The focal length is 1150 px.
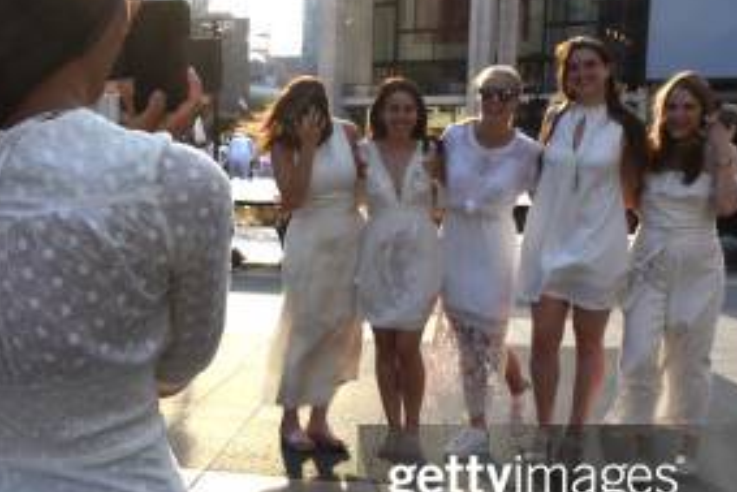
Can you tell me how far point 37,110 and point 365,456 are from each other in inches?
192

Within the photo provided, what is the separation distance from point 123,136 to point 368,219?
186 inches

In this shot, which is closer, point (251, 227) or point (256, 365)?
point (256, 365)

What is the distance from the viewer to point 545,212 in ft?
19.3

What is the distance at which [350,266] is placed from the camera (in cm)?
608

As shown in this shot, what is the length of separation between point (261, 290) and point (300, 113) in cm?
749

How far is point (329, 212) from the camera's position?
602cm

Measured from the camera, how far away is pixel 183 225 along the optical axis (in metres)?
1.42

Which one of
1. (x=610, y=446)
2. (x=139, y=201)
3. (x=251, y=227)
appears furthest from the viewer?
(x=251, y=227)

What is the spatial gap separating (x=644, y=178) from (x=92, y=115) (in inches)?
187

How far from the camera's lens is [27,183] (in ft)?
4.55

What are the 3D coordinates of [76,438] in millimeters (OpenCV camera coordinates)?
(-371, 245, 1426)

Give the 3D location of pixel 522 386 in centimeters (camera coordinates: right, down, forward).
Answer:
(89, 83, 692)

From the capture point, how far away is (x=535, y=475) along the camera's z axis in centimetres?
561

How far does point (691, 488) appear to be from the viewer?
5.73 metres

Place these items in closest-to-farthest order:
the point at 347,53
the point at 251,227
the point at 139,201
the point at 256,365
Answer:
the point at 139,201 < the point at 256,365 < the point at 251,227 < the point at 347,53

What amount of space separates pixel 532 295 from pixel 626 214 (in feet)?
2.01

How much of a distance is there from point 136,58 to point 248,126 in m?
3.42

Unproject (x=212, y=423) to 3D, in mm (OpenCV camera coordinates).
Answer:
(-932, 1059, 6798)

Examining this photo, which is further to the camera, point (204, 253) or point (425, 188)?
point (425, 188)

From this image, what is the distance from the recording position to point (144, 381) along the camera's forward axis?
4.93ft

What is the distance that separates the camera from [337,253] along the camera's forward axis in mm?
6028
